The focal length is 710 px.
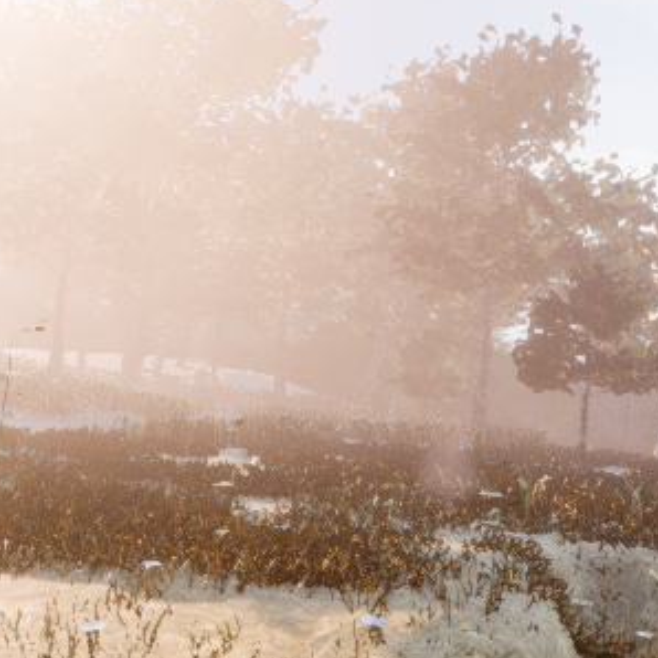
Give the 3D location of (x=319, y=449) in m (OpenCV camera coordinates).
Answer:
(-0.40, 4.52, 26.68)

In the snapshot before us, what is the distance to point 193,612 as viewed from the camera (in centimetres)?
694

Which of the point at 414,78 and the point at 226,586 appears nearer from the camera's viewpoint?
the point at 226,586

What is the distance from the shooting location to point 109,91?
4506cm

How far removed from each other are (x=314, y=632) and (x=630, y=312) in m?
28.4

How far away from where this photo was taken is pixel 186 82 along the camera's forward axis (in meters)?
55.9

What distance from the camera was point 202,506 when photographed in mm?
11669

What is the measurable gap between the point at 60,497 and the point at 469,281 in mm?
38901

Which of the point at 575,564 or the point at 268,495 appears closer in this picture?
the point at 575,564

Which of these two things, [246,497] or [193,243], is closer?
[246,497]

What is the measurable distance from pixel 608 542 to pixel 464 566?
4.35 metres

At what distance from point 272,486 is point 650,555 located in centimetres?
728

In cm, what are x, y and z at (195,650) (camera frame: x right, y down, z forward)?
(-115, 275, 606)

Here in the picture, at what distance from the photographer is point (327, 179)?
5470 cm

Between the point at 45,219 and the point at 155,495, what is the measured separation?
37485 millimetres

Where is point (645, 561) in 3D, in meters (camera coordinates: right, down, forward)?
(5.16, 3.80, 11.66)

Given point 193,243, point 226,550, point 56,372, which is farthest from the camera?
point 193,243

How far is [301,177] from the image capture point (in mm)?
57318

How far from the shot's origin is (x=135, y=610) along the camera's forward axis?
22.0 ft

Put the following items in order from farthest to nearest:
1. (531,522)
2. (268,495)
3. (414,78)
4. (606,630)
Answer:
1. (414,78)
2. (268,495)
3. (531,522)
4. (606,630)

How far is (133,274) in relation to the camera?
249ft

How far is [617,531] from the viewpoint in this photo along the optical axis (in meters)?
13.6

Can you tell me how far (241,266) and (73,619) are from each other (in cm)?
6802
